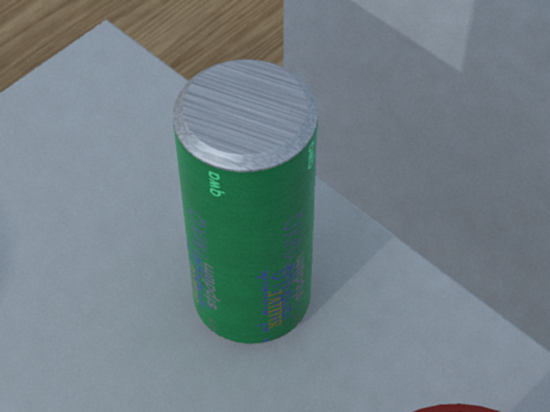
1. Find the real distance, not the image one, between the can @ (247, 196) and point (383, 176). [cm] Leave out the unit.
42
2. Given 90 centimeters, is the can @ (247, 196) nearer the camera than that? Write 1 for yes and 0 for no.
1
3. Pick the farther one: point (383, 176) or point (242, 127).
point (383, 176)
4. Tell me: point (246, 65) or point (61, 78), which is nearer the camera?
point (246, 65)
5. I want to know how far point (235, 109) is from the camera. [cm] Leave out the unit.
43
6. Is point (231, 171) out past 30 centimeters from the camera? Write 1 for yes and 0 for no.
1
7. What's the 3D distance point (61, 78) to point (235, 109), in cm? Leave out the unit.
21
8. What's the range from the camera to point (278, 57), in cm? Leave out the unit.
179
